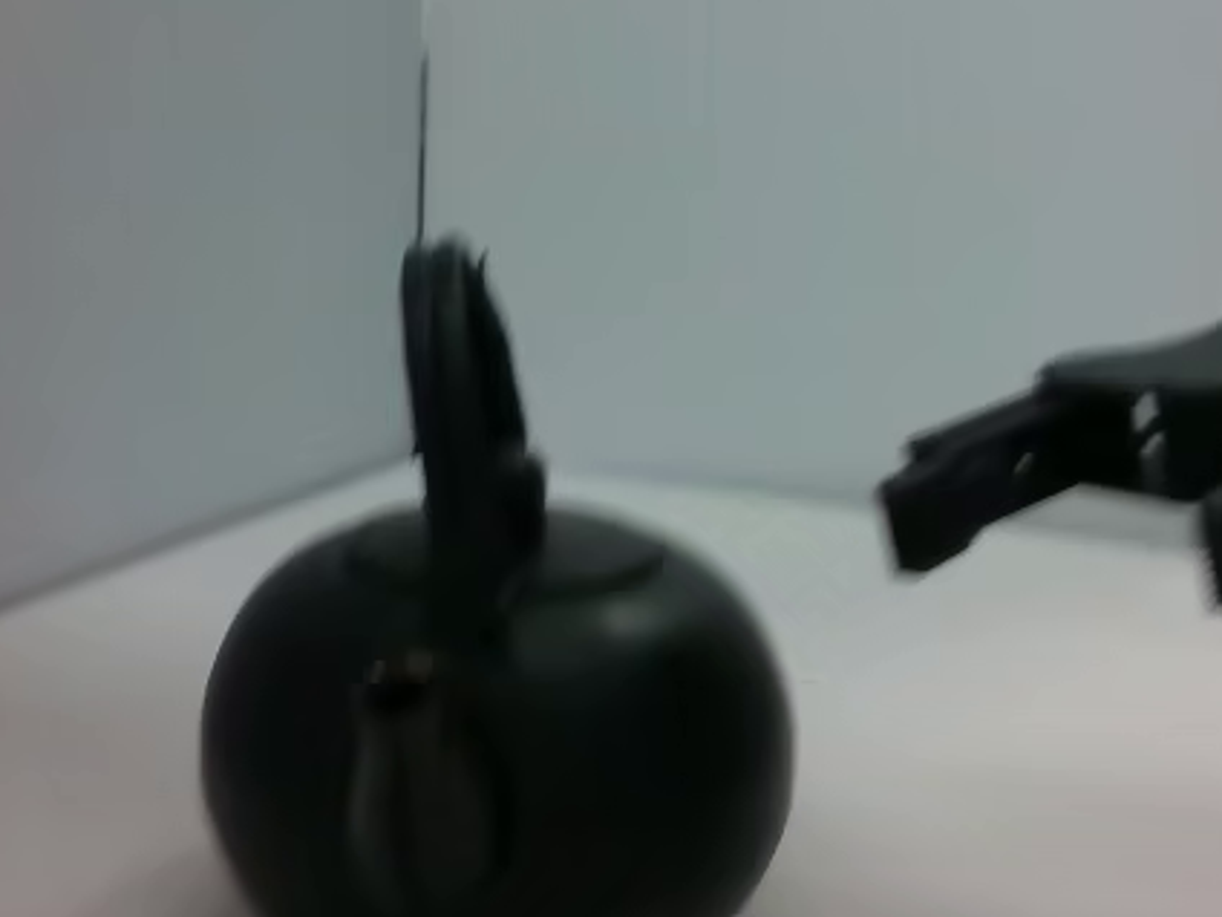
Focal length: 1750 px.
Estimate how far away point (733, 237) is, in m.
0.830
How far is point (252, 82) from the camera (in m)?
0.753
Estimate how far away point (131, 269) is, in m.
0.691
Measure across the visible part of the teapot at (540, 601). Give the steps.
Actual span ≈ 11.2 cm
Endpoints: (246, 601), (745, 601)
Apparent span = 745 - 246 = 499 px
